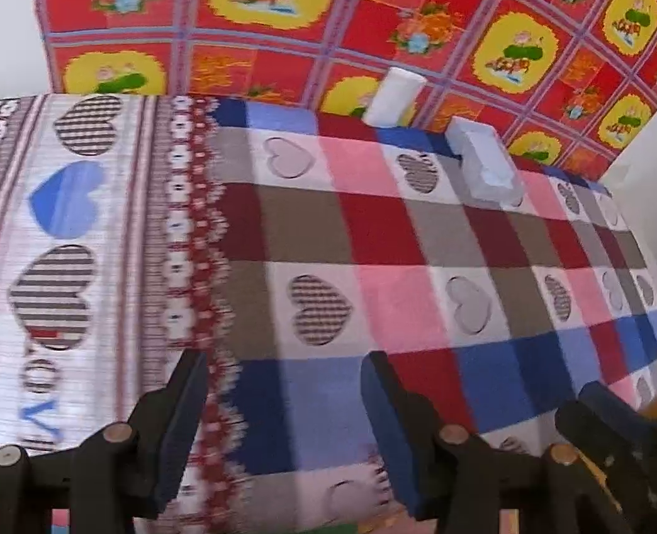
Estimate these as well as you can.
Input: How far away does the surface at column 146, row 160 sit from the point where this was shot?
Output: ~0.315 m.
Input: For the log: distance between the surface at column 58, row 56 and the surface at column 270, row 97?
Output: ~0.243 m.
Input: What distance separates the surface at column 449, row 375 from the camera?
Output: ~0.302 m.
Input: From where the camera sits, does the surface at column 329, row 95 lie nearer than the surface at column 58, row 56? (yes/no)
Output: No.
